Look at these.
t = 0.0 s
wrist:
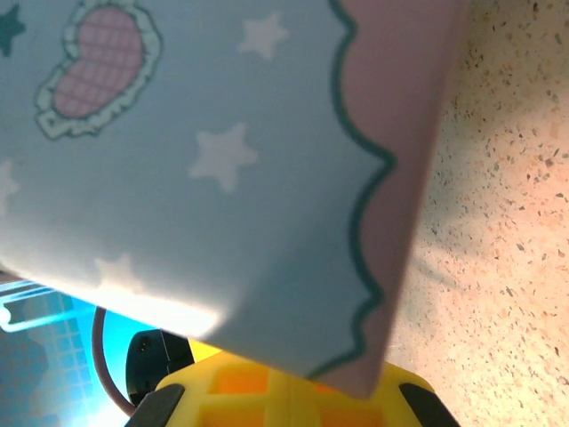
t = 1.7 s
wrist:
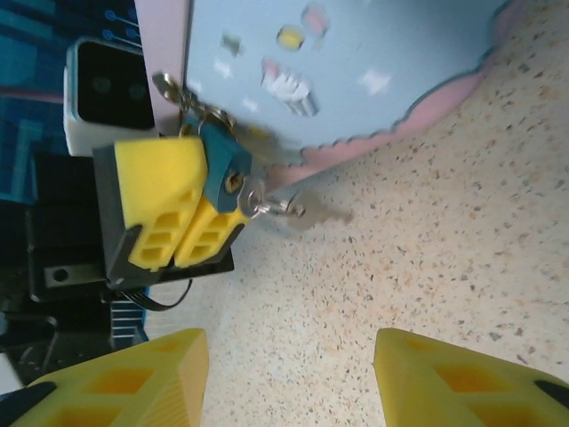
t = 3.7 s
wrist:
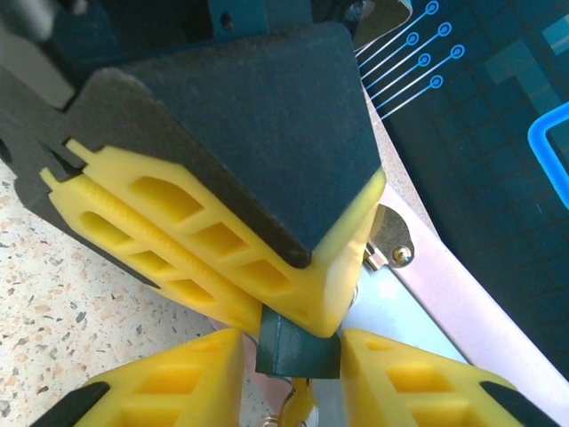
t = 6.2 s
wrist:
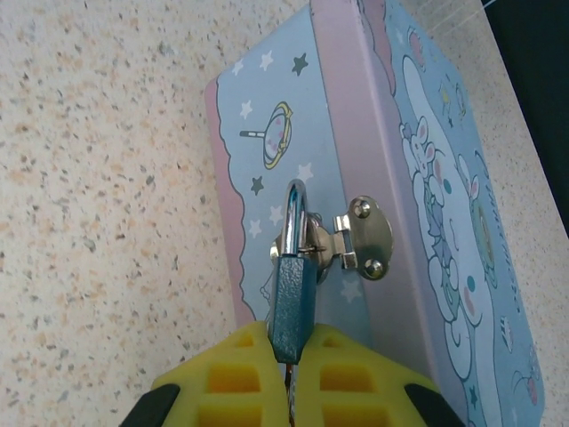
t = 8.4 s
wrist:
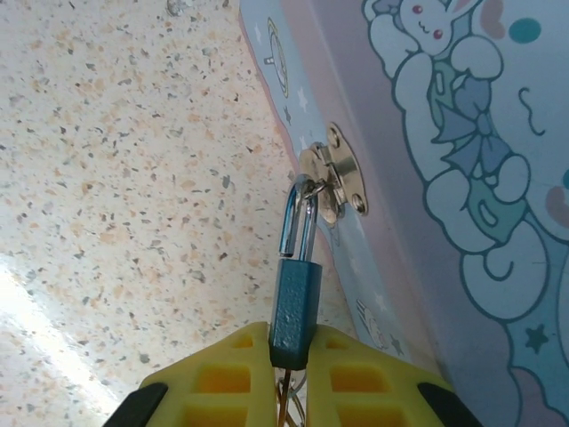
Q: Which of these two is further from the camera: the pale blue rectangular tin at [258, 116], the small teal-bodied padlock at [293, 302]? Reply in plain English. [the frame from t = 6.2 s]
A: The farther one is the pale blue rectangular tin.
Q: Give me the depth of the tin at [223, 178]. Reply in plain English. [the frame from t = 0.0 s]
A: Estimated at 4.9 centimeters.
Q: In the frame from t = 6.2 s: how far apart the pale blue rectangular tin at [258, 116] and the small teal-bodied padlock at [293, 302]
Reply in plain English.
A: Around 7.5 centimeters.
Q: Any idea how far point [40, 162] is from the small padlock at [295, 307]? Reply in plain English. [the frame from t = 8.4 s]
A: About 11.2 centimeters, straight-line.
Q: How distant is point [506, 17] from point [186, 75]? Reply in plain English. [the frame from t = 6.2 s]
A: Around 44.3 centimeters, point to point.
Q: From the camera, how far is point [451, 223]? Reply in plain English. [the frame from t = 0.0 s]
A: It's about 19.9 centimeters away.
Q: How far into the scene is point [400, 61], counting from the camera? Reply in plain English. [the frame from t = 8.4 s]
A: The depth is 7.5 centimeters.
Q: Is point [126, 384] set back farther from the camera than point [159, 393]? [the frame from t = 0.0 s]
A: yes
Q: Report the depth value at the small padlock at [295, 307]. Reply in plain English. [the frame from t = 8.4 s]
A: Estimated at 8.2 centimeters.
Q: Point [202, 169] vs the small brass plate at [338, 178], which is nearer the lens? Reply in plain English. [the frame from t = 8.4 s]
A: The small brass plate at [338, 178], by the look of it.
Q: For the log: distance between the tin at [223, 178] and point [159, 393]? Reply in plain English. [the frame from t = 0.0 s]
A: The distance is about 4.1 centimeters.
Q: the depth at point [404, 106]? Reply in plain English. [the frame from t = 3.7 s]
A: I'd say 51.4 centimeters.
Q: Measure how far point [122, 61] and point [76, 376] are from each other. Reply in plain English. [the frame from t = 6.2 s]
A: approx 14.0 centimeters
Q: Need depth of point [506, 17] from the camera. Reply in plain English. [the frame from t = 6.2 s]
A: It's about 42.7 centimeters away.
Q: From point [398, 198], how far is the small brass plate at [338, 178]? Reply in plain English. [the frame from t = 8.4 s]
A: I get 2.3 centimeters.
